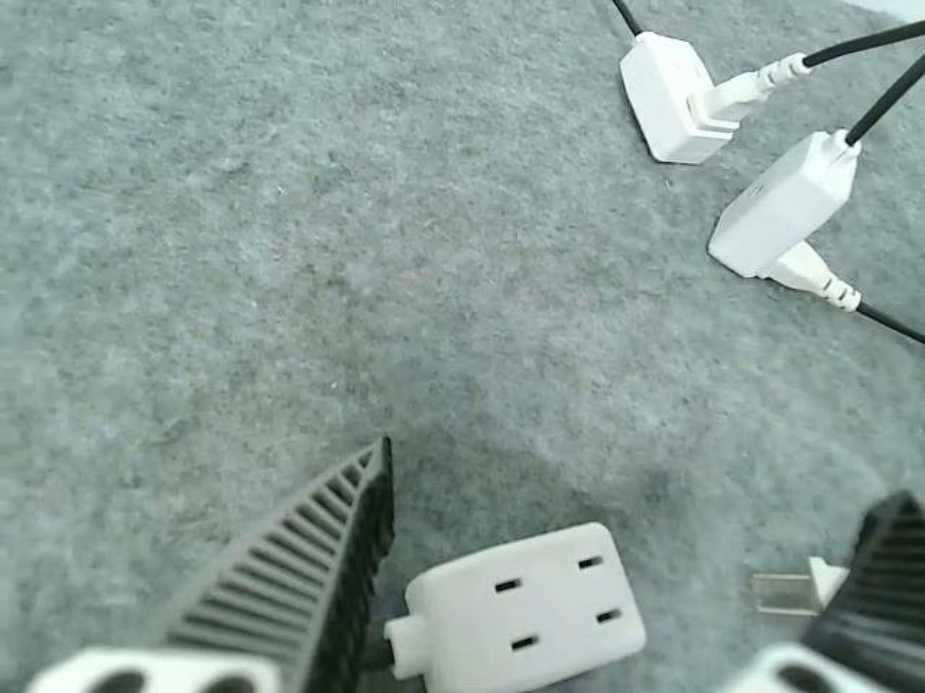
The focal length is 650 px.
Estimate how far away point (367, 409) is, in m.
0.172
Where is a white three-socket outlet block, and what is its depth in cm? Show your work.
Position in the image: (513, 605)
Opposite edges: (394, 657), (625, 580)
Size in the image = √((625 - 394)² + (657 - 580)²) = 243 px
True size ≈ 5.6 cm
Distance = focal length · true size / size in the image = 650 · 5.6 / 243 = 15.0 cm
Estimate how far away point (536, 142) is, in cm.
25.0
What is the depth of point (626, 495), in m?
0.187
